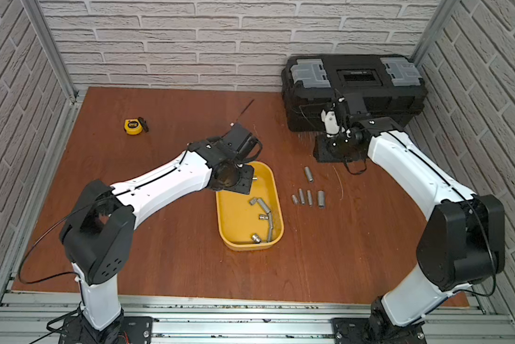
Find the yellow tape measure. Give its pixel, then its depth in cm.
(133, 127), 110.3 cm
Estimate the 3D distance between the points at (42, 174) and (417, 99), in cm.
117.4
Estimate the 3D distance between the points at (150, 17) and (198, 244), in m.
0.679
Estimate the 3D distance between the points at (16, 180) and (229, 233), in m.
0.606
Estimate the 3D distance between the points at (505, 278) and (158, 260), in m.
0.829
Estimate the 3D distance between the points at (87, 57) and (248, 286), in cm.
87.6
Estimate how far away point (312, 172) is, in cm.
102.5
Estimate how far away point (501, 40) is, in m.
0.805
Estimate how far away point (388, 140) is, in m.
0.604
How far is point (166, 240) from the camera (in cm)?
89.9
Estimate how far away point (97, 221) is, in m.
0.531
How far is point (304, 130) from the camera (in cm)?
112.1
